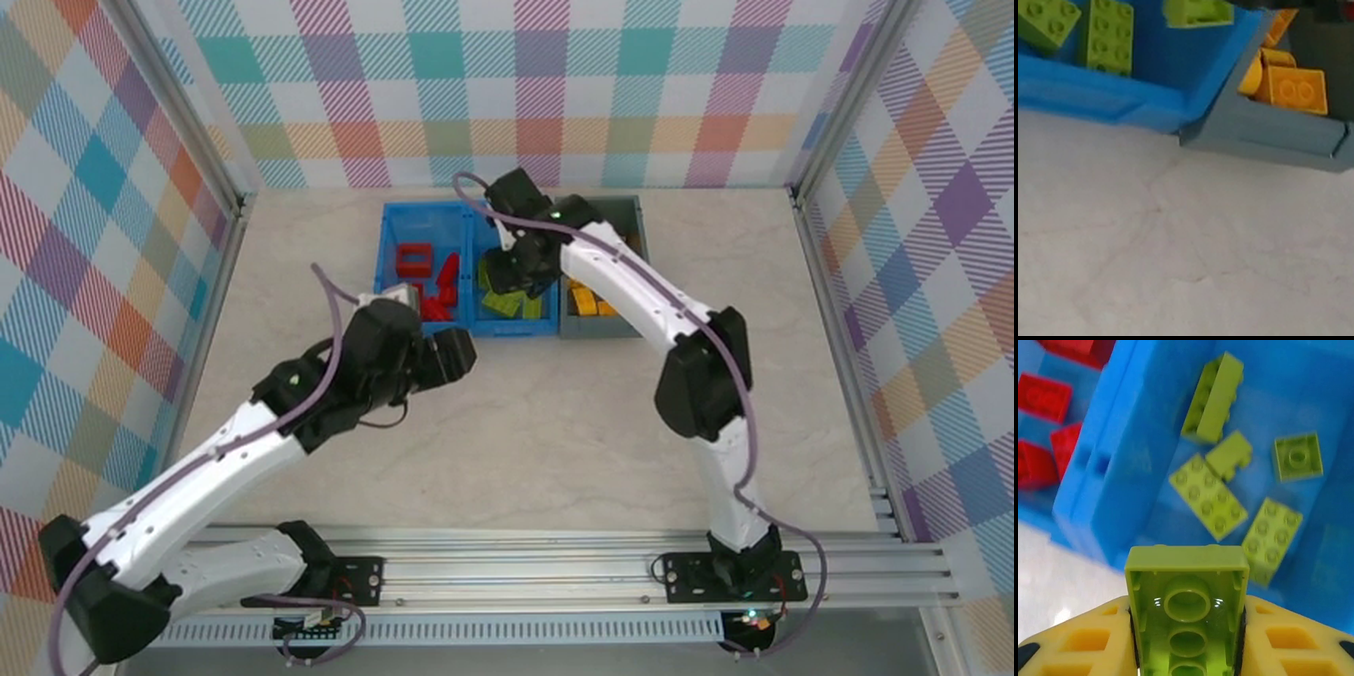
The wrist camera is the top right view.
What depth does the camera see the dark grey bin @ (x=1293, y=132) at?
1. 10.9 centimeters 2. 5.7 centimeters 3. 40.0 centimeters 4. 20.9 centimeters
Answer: 3
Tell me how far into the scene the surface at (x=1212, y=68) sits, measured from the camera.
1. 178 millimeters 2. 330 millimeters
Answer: 2
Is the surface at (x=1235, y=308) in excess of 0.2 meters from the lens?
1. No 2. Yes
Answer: 2
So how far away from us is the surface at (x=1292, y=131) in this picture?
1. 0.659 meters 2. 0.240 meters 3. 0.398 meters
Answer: 3
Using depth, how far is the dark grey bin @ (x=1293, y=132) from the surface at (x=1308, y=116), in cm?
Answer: 1.6 centimeters.
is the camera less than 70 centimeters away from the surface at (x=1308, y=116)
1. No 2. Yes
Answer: 2
